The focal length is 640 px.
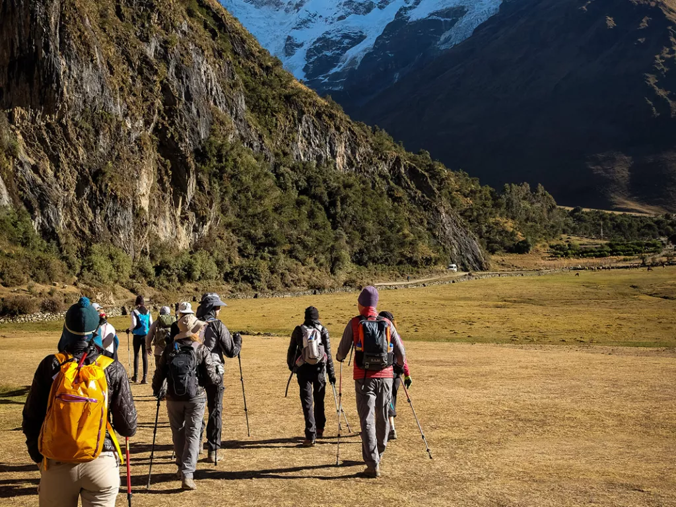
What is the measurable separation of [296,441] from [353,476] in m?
2.21

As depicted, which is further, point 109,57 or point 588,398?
point 109,57

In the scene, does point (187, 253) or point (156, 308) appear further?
point (187, 253)

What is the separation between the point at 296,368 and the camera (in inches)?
424

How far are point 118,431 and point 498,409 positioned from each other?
9462 millimetres

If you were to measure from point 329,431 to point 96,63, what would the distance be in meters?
58.3

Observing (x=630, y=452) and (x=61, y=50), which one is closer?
(x=630, y=452)

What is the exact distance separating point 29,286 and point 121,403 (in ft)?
140

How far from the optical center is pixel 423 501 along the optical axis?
776 centimetres

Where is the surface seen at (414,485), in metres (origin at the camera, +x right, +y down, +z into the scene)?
(1.01, 3.04, 8.38)

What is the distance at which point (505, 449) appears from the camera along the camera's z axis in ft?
33.3

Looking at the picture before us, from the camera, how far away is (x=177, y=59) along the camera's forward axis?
7544 centimetres

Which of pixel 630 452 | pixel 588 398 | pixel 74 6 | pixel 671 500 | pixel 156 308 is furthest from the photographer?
pixel 74 6

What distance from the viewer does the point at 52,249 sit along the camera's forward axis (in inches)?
2034

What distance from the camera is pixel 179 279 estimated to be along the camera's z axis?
62906 mm

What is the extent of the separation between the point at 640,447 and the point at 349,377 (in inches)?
359

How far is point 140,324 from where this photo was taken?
1664cm

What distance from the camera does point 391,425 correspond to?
10.9 meters

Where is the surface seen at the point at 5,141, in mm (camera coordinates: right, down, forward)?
(-26757, -9007, 51500)

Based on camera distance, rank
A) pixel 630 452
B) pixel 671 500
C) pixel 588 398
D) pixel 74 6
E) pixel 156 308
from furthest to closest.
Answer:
1. pixel 74 6
2. pixel 156 308
3. pixel 588 398
4. pixel 630 452
5. pixel 671 500

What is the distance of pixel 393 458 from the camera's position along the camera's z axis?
31.8ft

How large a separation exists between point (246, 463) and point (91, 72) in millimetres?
58769

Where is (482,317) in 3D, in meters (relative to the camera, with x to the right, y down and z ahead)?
(9.74, 4.28, 43.00)
